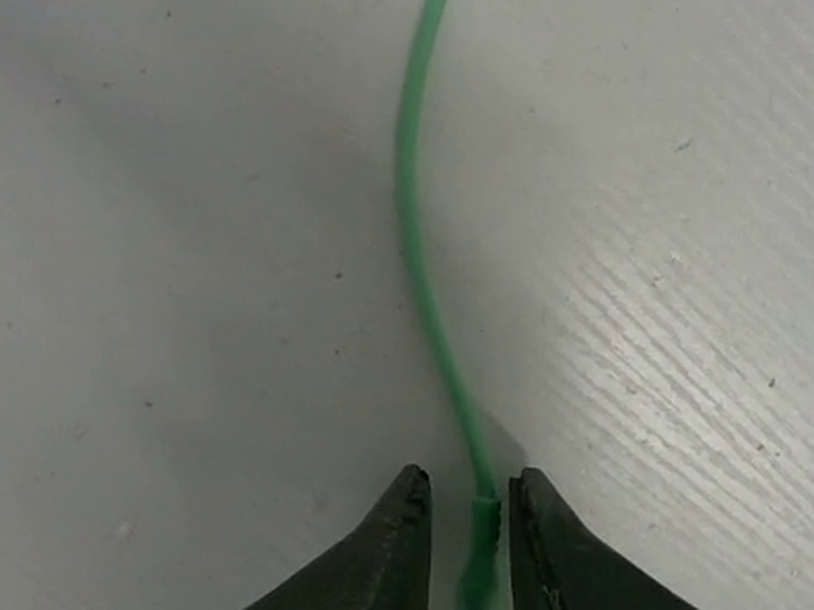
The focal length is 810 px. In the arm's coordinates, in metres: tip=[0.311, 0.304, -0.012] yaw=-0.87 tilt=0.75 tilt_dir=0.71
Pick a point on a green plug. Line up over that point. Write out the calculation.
Green plug: pixel (477, 582)
Going straight down, the gripper lands at: (469, 485)
Offset right in the picture: about 0.002 m
Offset up in the picture: about -0.018 m
Picture right, in the arm's axes = (cos(yaw), sin(yaw)) = (cos(-0.87), sin(-0.87)) = (0.645, -0.764)
Picture up, in the arm's axes = (-sin(yaw), cos(yaw)) = (0.764, 0.645)
Move = offset right * picture right + offset up * picture up = 0.002 * (0.645, -0.764) + (-0.018) * (0.764, 0.645) = (-0.012, -0.013) m
New position = tip + move = (0.311, 0.304) + (-0.012, -0.013) = (0.299, 0.291) m
Distance to move = sqrt((-0.012)^2 + (-0.013)^2) = 0.018 m
Lined up before the move (within 0.02 m)? 0.018 < 0.02, so yes
